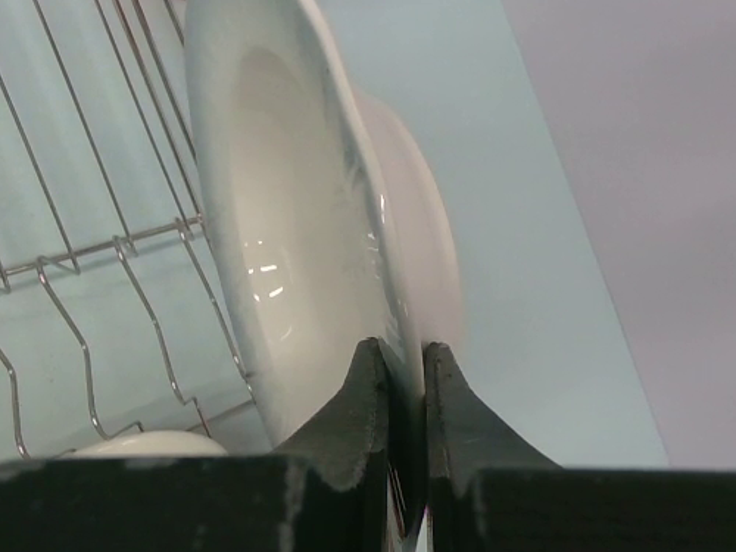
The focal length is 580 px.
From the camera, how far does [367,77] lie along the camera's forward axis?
43.4cm

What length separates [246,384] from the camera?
345mm

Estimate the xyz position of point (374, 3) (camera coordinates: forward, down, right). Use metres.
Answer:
(0.452, -0.211, 0.006)

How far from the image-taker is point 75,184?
339 millimetres

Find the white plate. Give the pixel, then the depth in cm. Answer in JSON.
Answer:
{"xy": [292, 200], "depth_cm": 22.4}

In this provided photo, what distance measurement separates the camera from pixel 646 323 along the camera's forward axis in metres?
0.440

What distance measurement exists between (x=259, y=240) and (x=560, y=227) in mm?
312

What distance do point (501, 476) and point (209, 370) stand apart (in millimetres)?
327

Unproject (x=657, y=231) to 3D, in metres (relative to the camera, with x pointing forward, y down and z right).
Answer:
(0.410, -0.033, 0.214)

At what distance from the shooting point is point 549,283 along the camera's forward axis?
1.496 feet

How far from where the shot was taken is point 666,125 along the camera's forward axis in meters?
0.383

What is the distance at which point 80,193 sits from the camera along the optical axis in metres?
0.339

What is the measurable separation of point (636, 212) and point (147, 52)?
1.167ft

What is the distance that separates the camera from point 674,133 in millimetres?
378

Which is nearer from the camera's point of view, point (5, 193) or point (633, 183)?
point (5, 193)

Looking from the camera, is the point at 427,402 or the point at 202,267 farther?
the point at 202,267

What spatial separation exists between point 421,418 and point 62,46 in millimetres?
359
